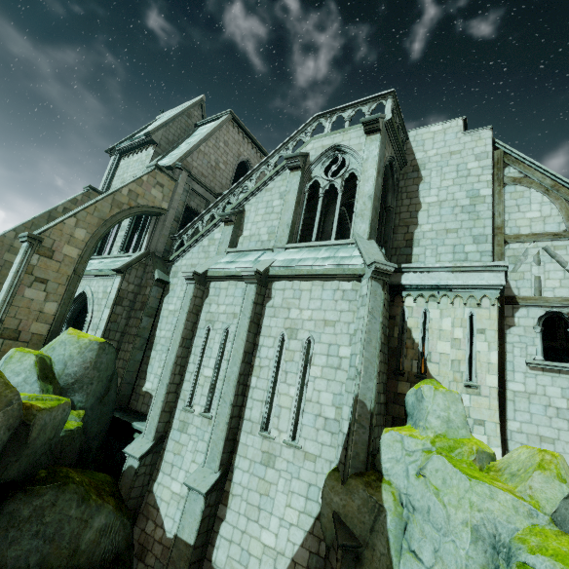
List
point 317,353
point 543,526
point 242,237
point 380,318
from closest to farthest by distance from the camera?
1. point 543,526
2. point 380,318
3. point 317,353
4. point 242,237

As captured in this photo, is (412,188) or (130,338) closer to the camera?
(412,188)

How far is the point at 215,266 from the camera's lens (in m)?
12.8

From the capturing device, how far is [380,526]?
662 cm

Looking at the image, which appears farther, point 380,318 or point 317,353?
point 317,353

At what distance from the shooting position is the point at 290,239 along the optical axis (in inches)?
485

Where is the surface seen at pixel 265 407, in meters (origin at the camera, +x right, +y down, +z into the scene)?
(-0.57, 3.76, 9.55)

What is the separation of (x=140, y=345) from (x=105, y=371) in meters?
2.59

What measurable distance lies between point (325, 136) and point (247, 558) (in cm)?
1455

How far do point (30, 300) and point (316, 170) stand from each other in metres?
12.4

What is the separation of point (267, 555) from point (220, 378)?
497 centimetres

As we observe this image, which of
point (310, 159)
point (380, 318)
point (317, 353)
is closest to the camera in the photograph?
point (380, 318)

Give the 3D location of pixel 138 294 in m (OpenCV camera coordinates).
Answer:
(-7.30, 0.50, 15.73)

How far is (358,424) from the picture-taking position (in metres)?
7.76

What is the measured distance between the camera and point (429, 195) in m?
12.9

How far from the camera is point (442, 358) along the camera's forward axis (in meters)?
10.4

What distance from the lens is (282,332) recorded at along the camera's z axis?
10.1 m

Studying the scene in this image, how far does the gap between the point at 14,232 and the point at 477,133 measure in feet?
76.4

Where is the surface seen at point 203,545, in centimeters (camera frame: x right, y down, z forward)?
(-223, 715, 863)

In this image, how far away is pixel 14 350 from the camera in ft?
35.2

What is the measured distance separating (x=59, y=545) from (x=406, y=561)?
8.21 metres

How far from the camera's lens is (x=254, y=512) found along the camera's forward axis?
8559 millimetres

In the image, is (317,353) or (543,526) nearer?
(543,526)
